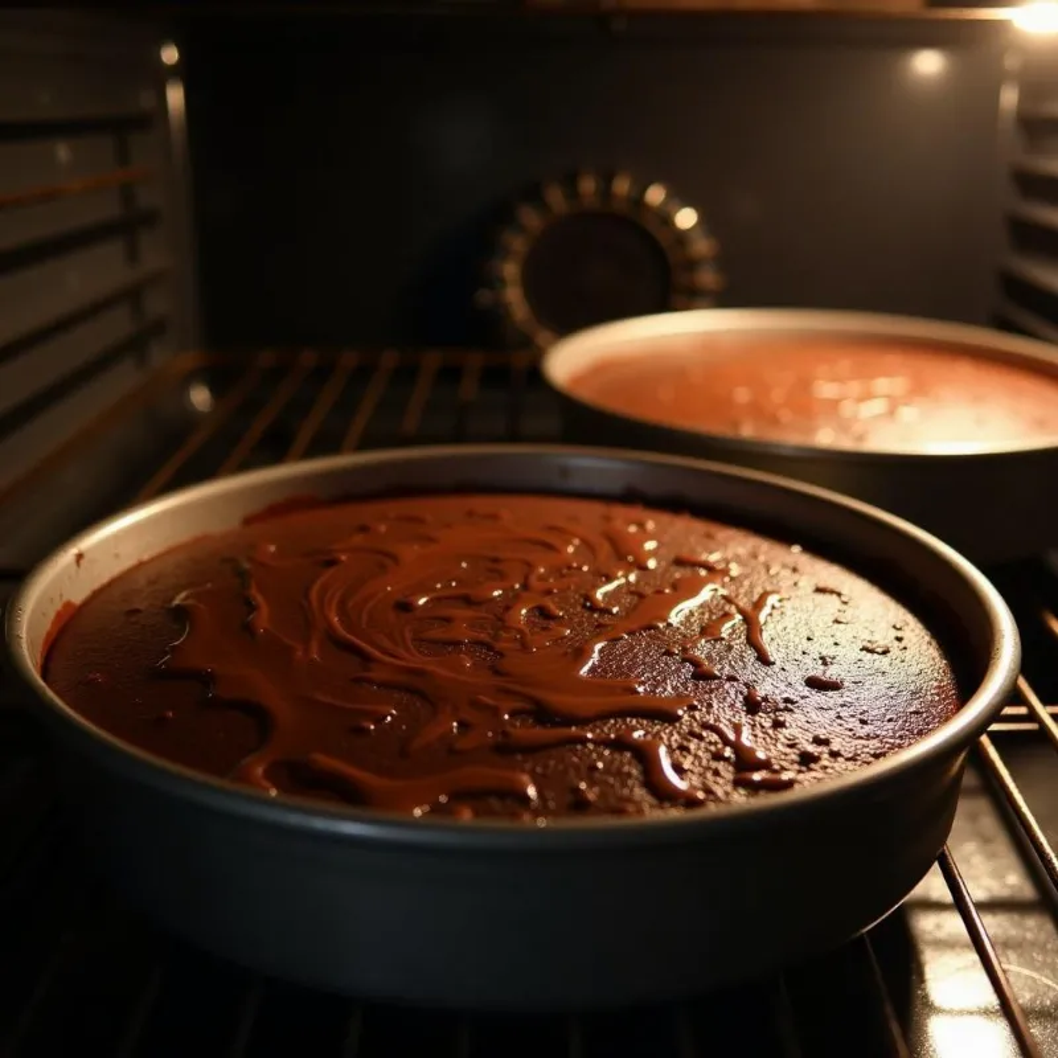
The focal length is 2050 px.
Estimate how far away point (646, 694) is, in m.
0.473
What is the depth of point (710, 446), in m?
0.589
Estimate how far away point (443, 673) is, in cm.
48.2
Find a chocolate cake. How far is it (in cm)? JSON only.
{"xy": [500, 660], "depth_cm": 48.9}
